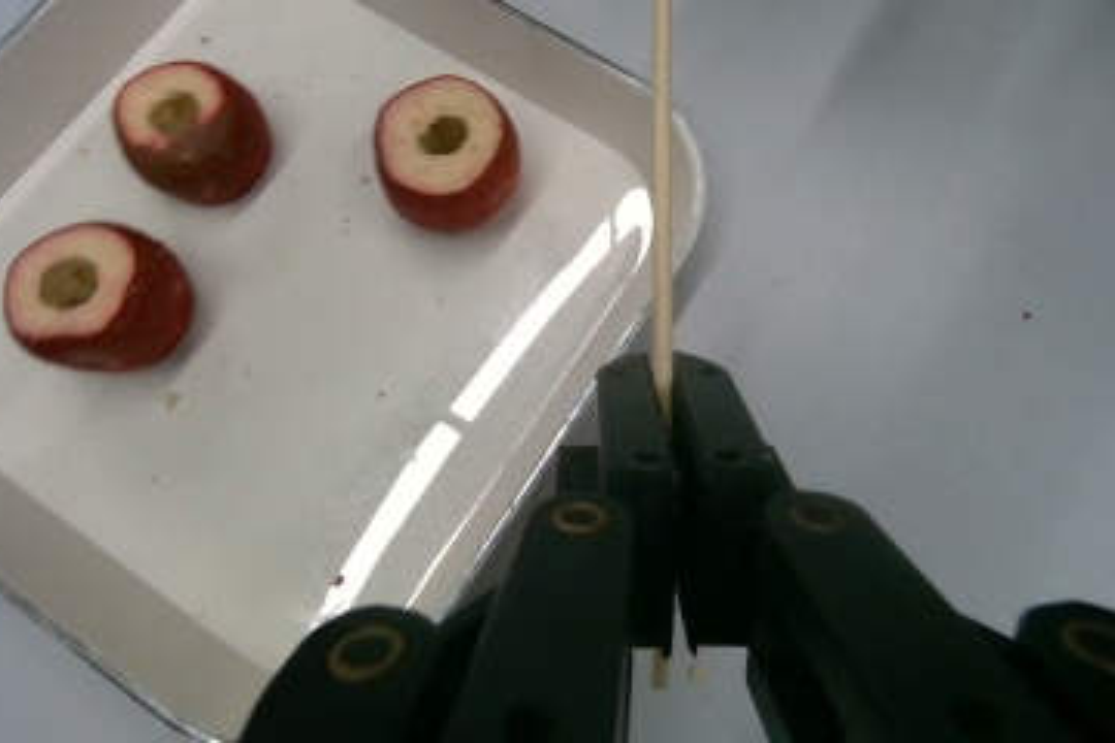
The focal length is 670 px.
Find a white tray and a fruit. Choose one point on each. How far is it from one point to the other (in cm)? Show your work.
White tray: pixel (196, 503), depth ≈ 13.9 cm
Fruit: pixel (100, 292), depth ≈ 12.9 cm
Offset in the image plane ≈ 4.5 cm
Depth offset = 13.9 − 12.9 = 1.0 cm
Distance = √(offset in the image plane² + depth offset²) = √(4.5² + 1.0²) = 4.6 cm
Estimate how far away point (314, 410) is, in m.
0.143
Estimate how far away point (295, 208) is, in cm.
15.4
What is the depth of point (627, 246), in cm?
15.1
